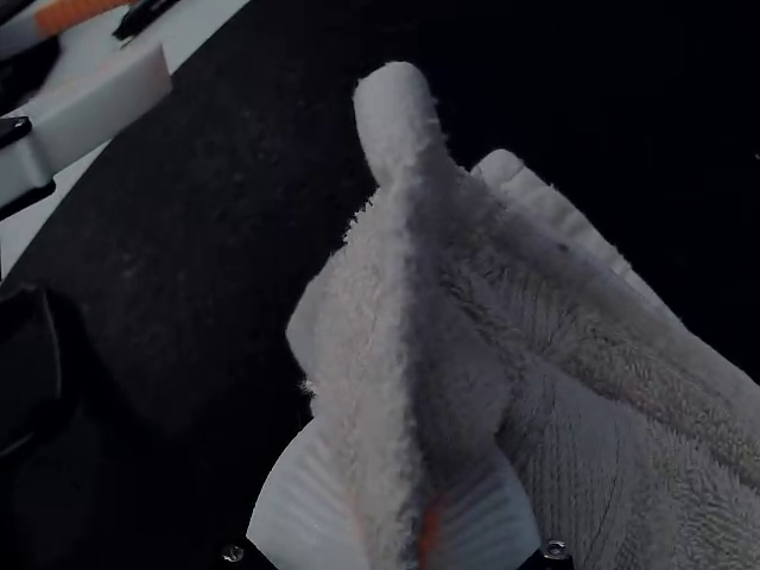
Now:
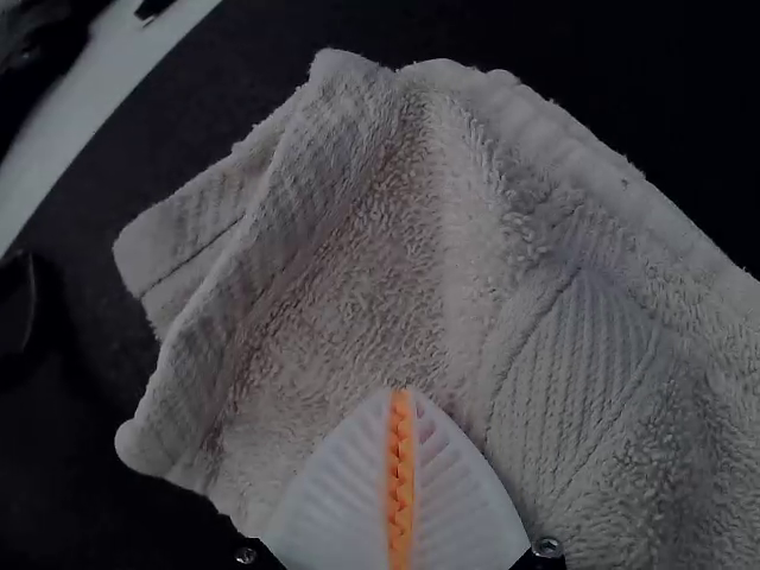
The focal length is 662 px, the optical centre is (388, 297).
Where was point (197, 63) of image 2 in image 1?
[195, 101]
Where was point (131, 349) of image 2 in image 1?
[172, 390]
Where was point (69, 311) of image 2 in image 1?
[93, 349]
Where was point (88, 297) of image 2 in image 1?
[113, 336]
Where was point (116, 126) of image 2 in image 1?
[113, 159]
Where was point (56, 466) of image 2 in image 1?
[102, 498]
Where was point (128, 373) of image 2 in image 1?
[173, 413]
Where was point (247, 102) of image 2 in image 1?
[259, 152]
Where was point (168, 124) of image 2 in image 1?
[173, 164]
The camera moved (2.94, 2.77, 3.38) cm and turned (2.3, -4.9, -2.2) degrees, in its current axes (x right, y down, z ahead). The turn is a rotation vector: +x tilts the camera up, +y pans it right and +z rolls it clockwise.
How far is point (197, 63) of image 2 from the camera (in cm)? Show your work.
Match in image 1: (195, 101)
Lens distortion: too large to triangulate
Estimated depth ≈ 33.3 cm
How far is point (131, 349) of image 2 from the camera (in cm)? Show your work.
Match in image 1: (172, 390)
Lens distortion: too large to triangulate
Estimated depth ≈ 24.1 cm
